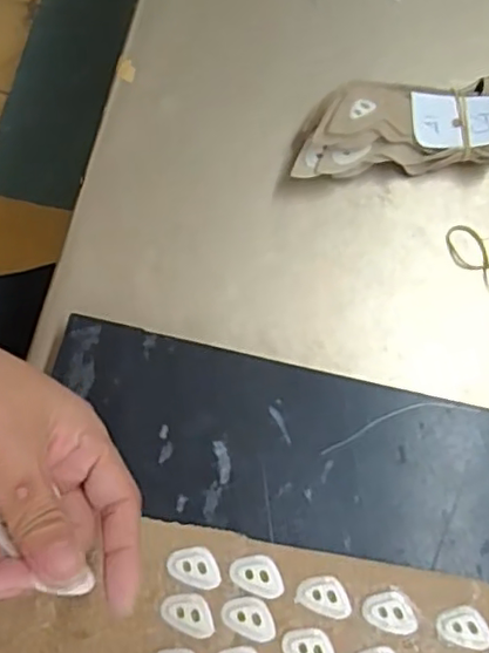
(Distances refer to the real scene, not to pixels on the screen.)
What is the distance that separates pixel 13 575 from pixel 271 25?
1.181 feet

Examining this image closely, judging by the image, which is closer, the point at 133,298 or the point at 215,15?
the point at 133,298

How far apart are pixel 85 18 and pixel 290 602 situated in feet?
3.748

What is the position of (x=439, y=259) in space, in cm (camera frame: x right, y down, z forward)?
(11.7, -4.2, 40.9)

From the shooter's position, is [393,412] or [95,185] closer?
[393,412]

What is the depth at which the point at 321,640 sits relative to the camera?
336 millimetres

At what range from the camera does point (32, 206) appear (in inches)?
45.44

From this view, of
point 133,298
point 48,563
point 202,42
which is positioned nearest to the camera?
point 48,563

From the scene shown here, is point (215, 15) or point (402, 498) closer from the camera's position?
point (402, 498)

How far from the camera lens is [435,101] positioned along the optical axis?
40.0 centimetres

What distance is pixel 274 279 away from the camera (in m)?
0.402

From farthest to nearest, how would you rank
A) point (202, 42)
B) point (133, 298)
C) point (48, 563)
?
1. point (202, 42)
2. point (133, 298)
3. point (48, 563)

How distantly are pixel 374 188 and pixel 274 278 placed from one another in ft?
0.281

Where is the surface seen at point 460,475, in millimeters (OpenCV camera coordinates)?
(109, 73, 359)

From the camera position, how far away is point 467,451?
0.361 meters

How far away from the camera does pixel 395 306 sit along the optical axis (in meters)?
0.401

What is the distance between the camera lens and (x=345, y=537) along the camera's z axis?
1.146ft

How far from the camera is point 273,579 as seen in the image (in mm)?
342

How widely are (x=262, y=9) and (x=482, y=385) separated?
0.920 feet

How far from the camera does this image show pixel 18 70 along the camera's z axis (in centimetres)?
118.7

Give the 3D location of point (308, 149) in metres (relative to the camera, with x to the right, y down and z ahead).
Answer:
(0.038, -0.105, 0.390)

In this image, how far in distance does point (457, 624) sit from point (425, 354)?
134 mm

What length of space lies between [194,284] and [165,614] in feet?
0.561
